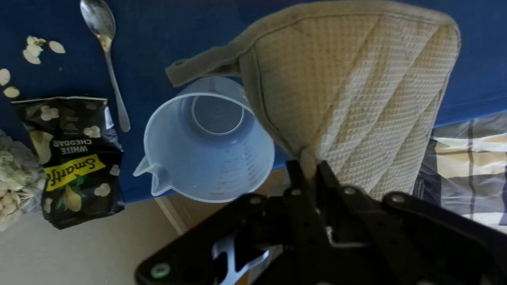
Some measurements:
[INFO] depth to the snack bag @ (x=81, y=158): 39.4 cm
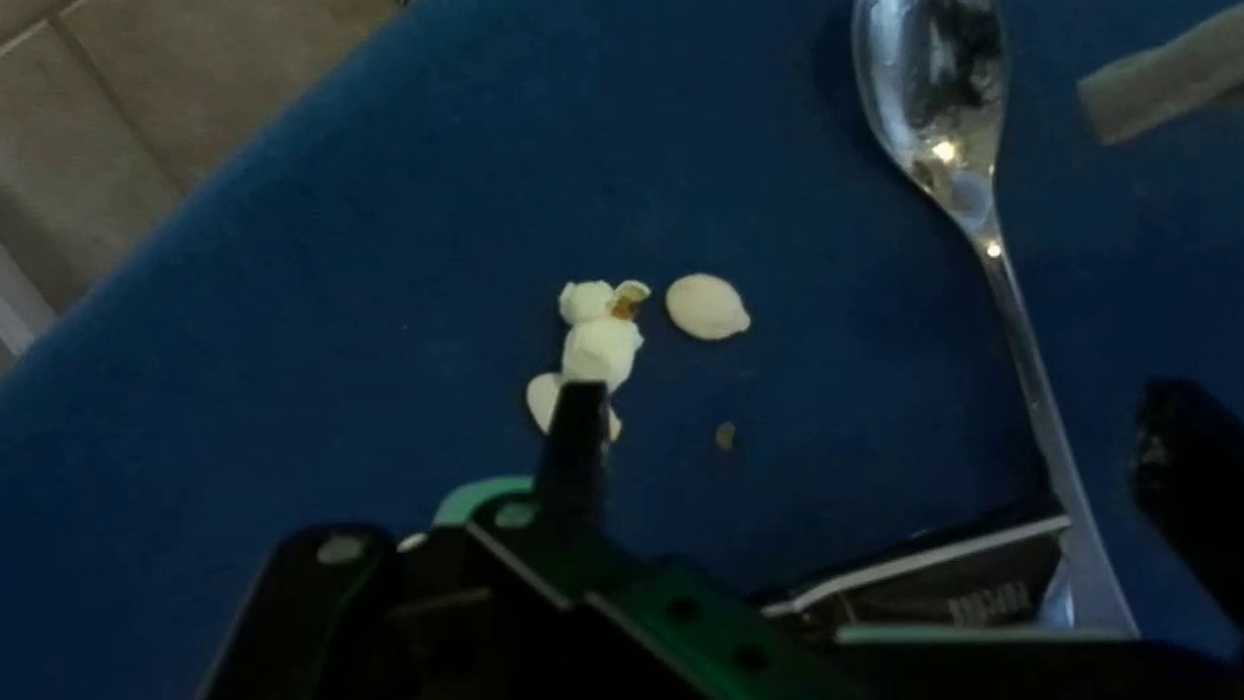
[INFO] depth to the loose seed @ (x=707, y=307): 20.5 cm
